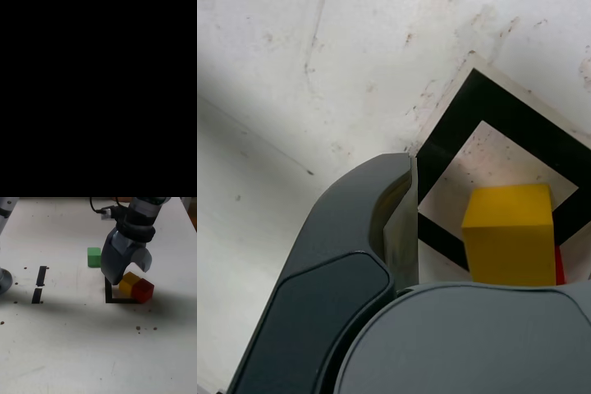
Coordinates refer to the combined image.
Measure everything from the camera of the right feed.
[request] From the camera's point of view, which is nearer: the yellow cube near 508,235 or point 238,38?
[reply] the yellow cube near 508,235
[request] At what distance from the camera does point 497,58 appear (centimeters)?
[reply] 14.5 cm
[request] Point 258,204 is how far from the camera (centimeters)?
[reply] 24.9 cm
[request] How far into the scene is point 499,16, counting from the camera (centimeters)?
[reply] 13.6 cm
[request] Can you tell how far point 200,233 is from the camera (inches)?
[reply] 11.7 in
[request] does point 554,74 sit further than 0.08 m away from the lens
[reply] yes
